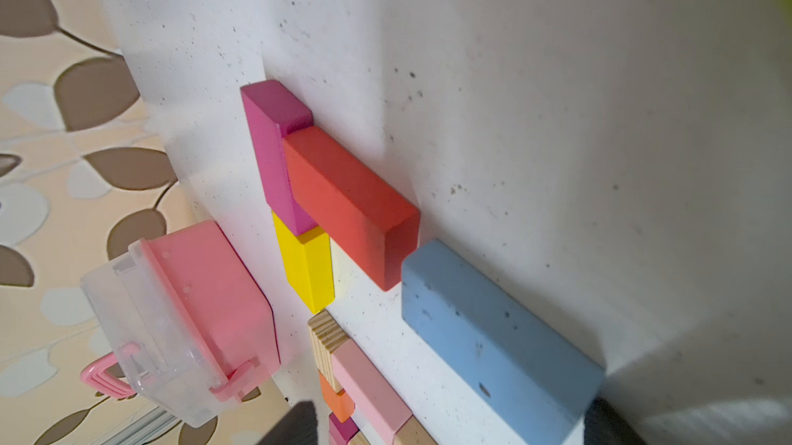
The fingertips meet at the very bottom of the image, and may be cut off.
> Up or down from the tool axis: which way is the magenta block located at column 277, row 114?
up
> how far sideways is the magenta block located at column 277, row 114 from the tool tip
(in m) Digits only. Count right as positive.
-0.066
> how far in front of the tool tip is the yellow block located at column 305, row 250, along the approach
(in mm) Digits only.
88
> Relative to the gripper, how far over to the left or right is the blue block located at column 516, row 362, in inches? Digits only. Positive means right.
0.6
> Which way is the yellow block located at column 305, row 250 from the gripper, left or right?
left
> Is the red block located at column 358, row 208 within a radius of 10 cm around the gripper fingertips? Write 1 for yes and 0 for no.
1
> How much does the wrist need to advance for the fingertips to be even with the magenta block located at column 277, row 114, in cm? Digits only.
7.4
